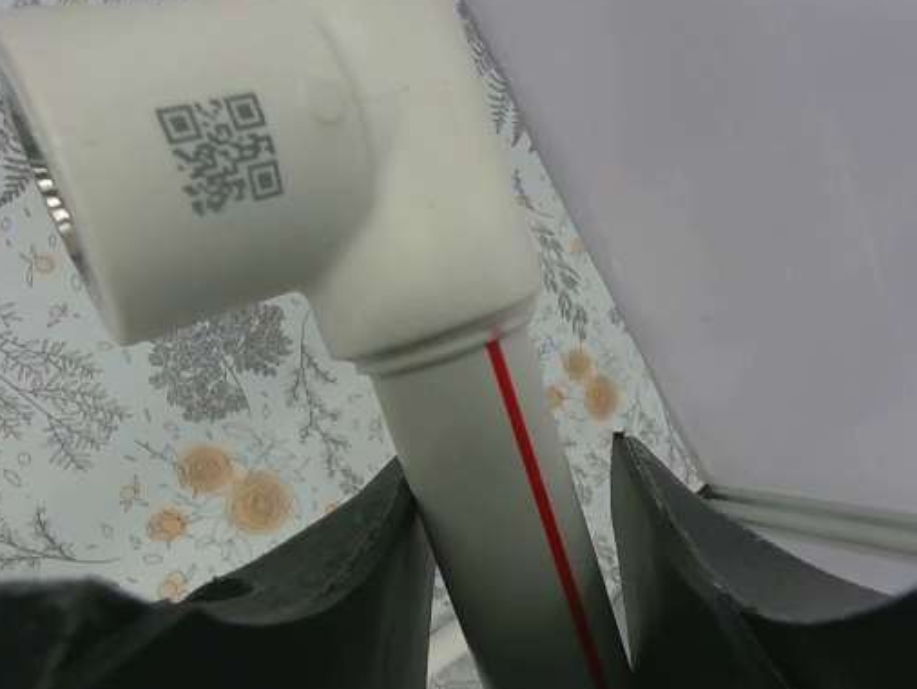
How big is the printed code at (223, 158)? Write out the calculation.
Actual span ≈ 1.0 cm
Opposite edges: (208, 101), (235, 201)
Span in pixels = √((235 - 208)² + (201 - 101)²) = 104 px
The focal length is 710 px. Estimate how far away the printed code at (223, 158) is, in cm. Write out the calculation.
Depth = focal length · actual span / span in pixels = 710 · 1.0 / 104 = 6.8 cm
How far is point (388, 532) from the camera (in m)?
0.10
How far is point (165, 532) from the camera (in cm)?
42.6
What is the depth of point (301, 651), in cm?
5.6
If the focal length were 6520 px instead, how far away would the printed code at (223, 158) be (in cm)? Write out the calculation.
Depth = focal length · actual span / span in pixels = 6520 · 1.0 / 104 = 62.7 cm
